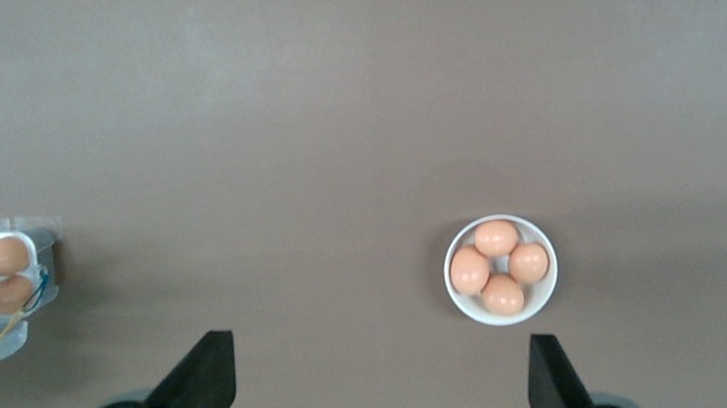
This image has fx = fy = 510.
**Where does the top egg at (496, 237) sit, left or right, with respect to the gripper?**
Right, judging by the image.

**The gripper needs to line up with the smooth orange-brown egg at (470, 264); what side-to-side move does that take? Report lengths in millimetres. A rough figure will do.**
About 68 millimeters right.

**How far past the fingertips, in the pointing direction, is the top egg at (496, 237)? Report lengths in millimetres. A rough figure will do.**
353 millimeters or so.

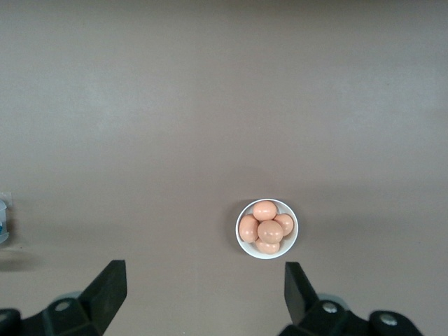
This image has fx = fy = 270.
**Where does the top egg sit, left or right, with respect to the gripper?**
Right, judging by the image.

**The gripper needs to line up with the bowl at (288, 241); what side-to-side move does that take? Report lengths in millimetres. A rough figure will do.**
About 135 millimeters right.

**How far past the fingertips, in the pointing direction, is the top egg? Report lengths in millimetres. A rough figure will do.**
335 millimeters or so.

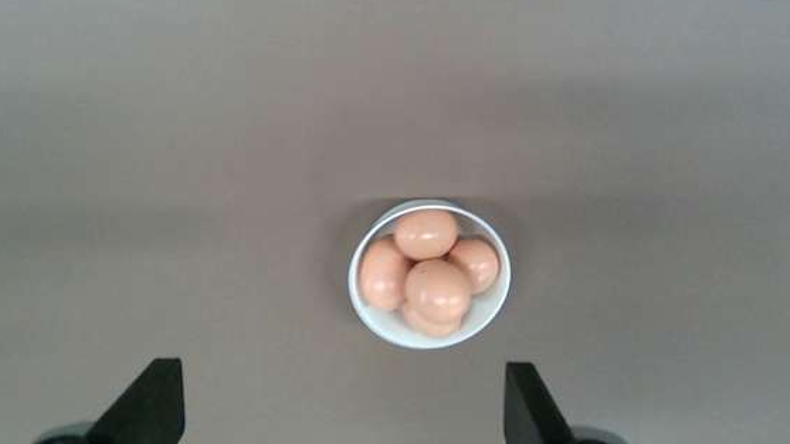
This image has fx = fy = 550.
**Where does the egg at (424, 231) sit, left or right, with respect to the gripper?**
Right, judging by the image.

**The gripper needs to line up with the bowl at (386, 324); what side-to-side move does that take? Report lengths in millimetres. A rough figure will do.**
About 14 millimeters right.

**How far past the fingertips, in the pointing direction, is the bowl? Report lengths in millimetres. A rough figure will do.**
251 millimeters or so.

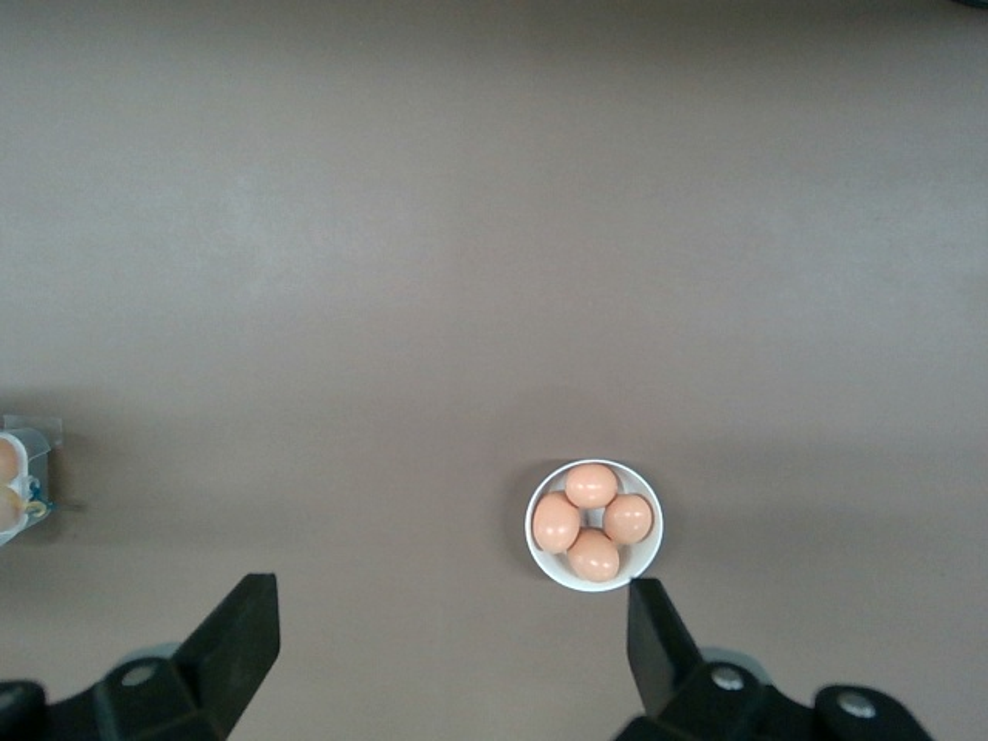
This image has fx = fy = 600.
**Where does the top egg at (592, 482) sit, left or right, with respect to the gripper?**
Right, judging by the image.

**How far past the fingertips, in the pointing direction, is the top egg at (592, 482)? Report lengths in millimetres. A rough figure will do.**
339 millimeters or so.

